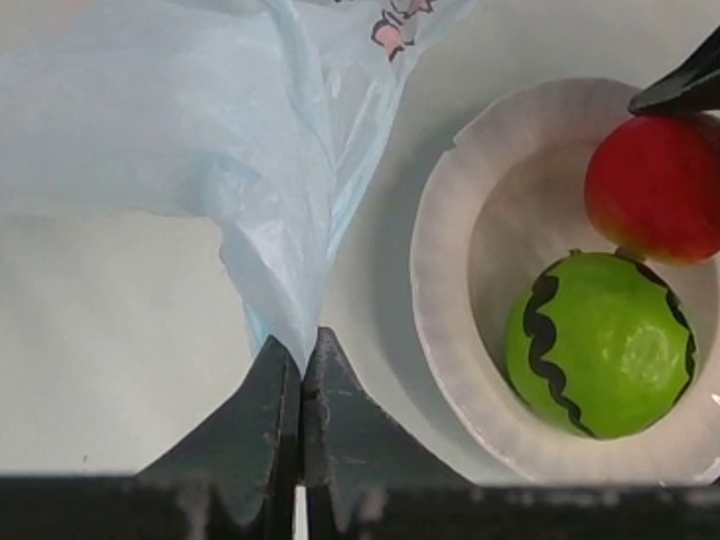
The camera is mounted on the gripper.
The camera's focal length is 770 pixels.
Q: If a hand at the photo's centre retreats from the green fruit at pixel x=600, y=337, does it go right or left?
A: left
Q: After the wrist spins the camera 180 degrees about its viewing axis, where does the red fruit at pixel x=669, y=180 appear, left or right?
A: left
